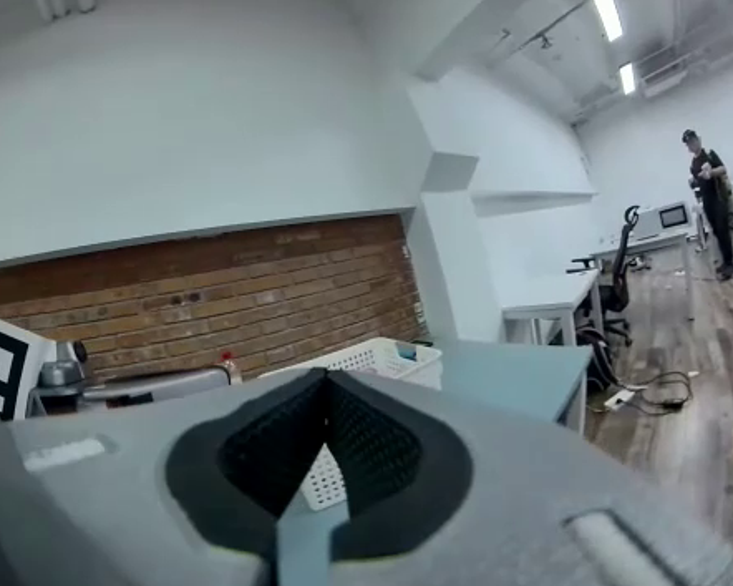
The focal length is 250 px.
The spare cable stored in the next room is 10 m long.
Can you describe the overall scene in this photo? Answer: This is a tilted, wide-angle view of an indoor workspace with white walls, a section of exposed brick and a wood-look floor. There are pale tables, an office chair and cables on the floor, and a person in dark clothes stands in the background. A grey gripper with dark, textured fingers fills the foreground.
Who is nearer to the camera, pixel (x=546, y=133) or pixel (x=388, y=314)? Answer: pixel (x=388, y=314)
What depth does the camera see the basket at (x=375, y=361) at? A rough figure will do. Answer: 28 inches
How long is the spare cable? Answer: 10 m
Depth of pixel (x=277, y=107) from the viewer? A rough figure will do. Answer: 34 inches
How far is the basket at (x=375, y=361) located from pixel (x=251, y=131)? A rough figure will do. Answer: 38 inches
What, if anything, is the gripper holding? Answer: Nothing that can be seen
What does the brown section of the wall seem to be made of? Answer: Brick
